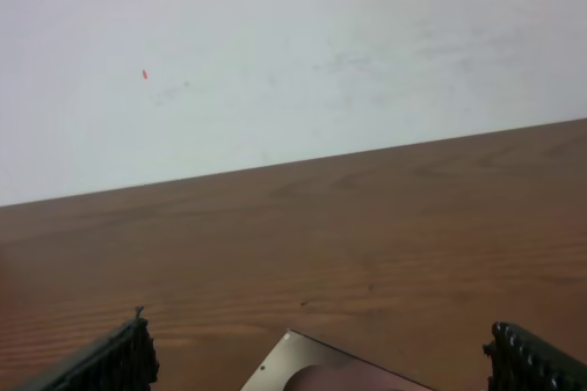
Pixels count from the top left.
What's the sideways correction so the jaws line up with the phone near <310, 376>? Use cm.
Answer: 1.5cm left.
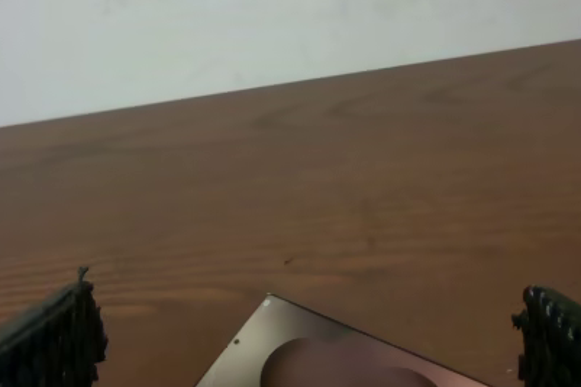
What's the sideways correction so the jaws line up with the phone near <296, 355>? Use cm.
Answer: 1.5cm left.
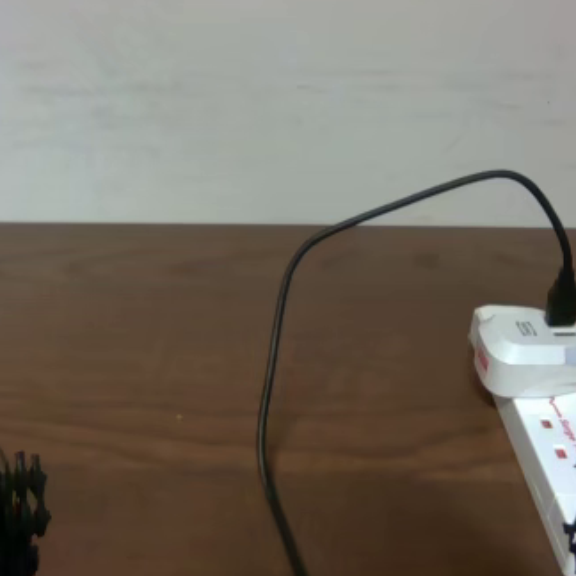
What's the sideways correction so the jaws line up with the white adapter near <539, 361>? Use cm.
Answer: 13.8cm right.
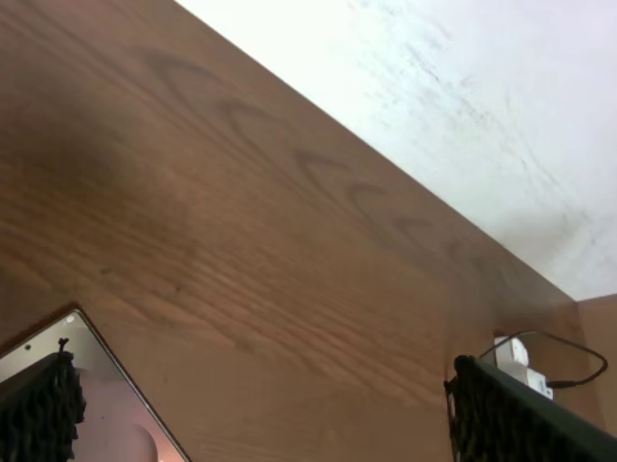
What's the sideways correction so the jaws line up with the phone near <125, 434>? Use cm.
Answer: 10.6cm left.
